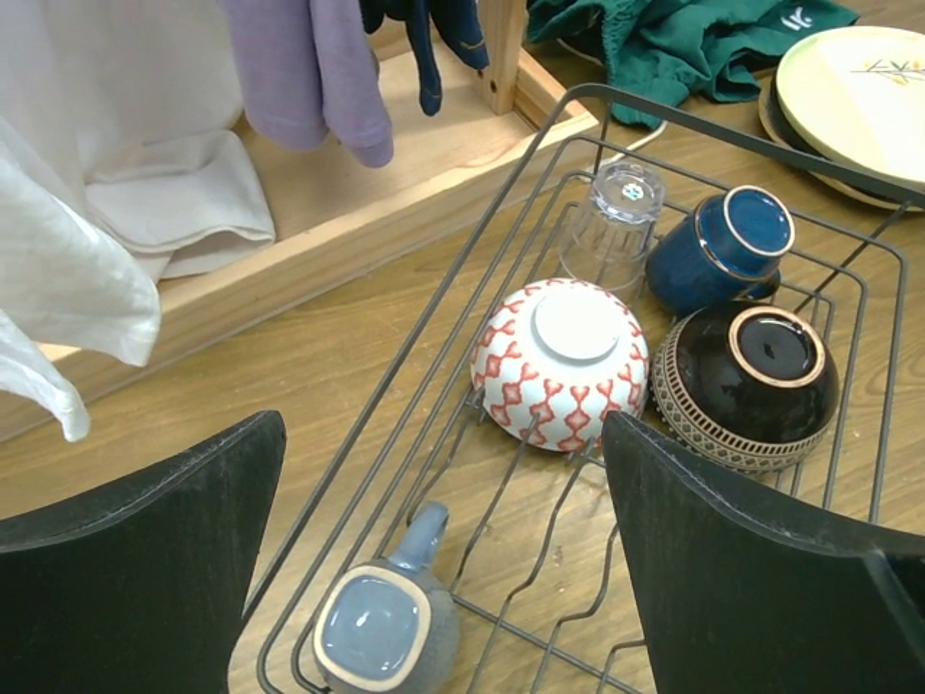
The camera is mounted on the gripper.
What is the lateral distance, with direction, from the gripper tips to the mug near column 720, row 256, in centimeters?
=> right 16
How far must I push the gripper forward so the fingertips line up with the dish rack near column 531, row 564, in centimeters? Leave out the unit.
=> 4
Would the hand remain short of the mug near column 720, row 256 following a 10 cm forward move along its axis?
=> yes
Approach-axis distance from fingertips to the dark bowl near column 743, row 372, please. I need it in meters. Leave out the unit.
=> 0.11
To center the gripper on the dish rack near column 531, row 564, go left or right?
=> right
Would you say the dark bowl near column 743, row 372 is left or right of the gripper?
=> right
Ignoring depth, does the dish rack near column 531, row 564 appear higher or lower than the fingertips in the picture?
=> lower
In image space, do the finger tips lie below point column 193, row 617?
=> no
